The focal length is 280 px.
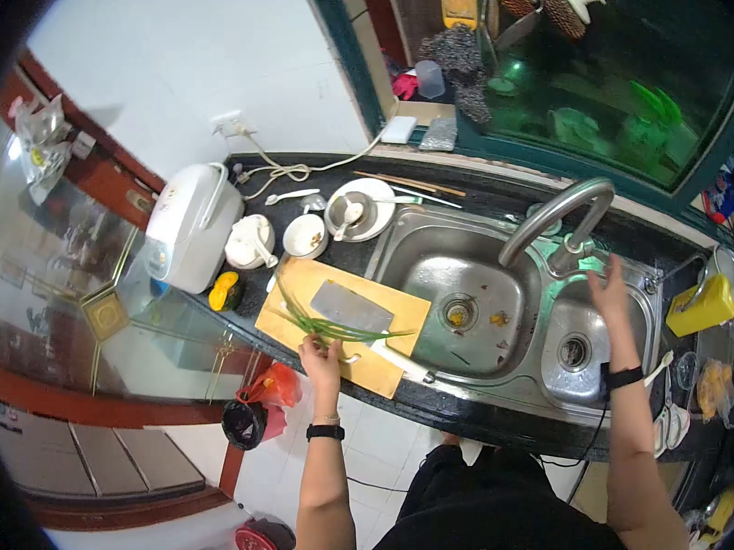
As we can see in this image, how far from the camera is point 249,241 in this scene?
0.640 metres

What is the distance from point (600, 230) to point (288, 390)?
1334 millimetres

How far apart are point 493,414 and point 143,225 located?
3.448ft

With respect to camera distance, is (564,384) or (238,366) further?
(238,366)

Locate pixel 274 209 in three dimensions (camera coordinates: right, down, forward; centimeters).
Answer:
(-27.1, -18.9, 77.9)

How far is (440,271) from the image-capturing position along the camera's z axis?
29.47 inches

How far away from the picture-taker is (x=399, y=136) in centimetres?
59.1

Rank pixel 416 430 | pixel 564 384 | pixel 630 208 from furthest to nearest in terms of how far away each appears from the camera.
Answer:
pixel 416 430 > pixel 564 384 > pixel 630 208

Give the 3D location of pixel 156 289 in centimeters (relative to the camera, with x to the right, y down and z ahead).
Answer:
(-88.1, 6.0, 93.1)

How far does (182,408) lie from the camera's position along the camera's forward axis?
118.9 centimetres

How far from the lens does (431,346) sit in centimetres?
70.3

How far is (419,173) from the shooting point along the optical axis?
63.4 centimetres

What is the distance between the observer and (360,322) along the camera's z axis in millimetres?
567

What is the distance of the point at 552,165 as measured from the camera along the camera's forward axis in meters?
0.462

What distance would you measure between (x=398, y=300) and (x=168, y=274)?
574mm

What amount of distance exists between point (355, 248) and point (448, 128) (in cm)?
35.2

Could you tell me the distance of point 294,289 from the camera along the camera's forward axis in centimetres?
64.1

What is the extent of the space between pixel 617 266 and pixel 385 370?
471 mm

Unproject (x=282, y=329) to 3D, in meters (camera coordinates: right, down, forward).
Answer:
(-0.194, 0.123, 0.618)

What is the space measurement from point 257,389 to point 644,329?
154.1 centimetres

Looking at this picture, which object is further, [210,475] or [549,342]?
[210,475]

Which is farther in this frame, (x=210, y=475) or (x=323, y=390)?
(x=210, y=475)

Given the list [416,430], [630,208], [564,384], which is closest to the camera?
[630,208]
